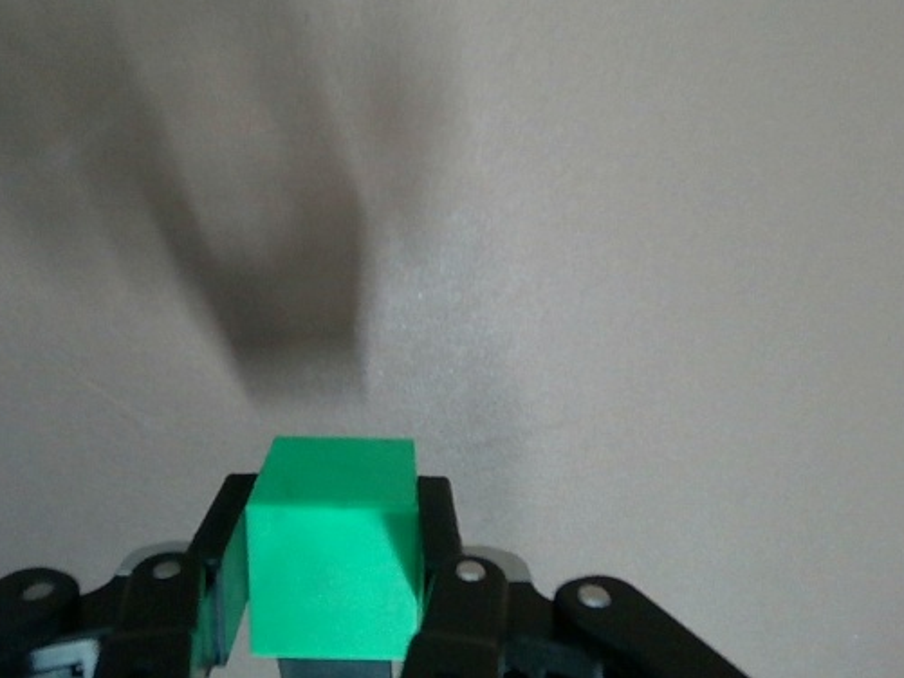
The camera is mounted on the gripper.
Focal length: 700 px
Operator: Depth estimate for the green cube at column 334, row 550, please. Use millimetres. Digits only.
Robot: 134
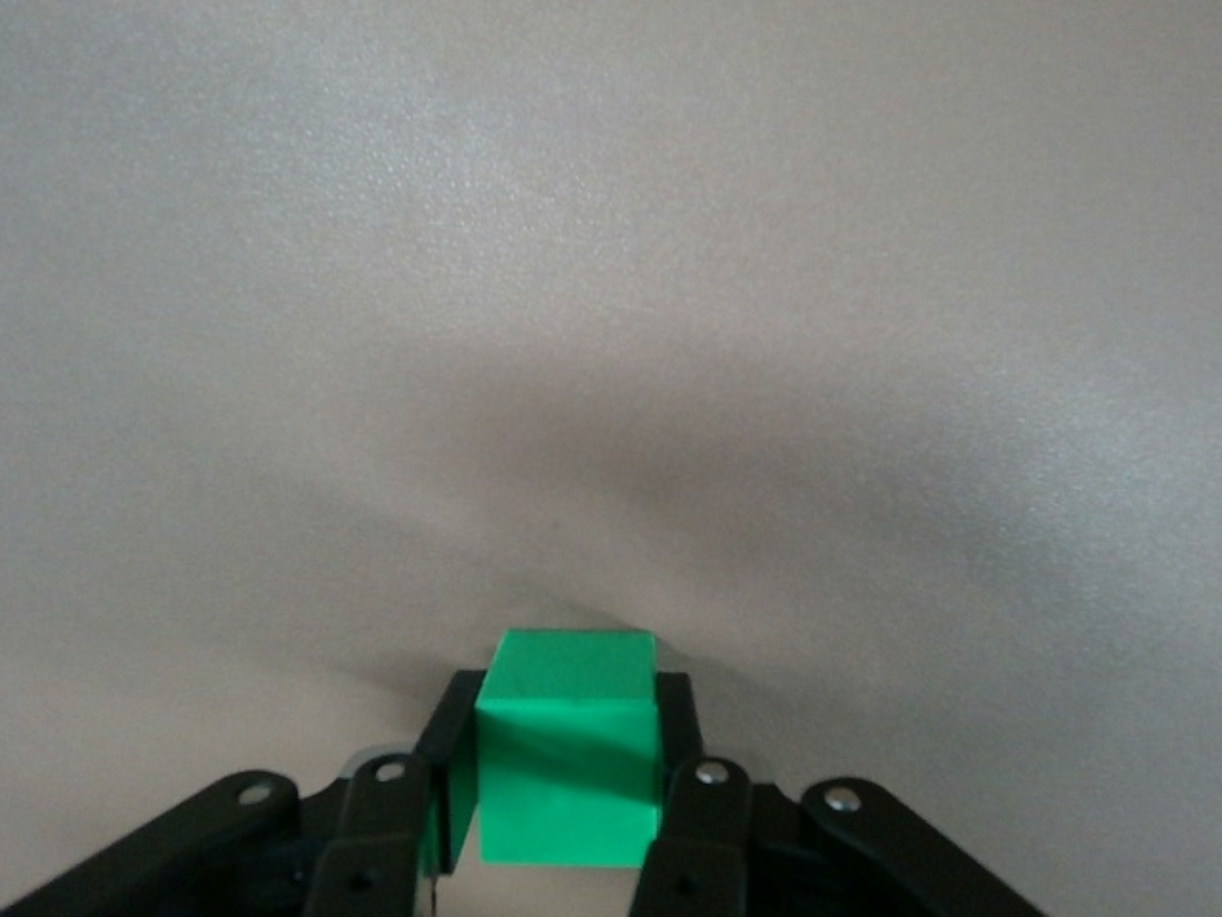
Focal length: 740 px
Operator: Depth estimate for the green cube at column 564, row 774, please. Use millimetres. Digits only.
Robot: 137
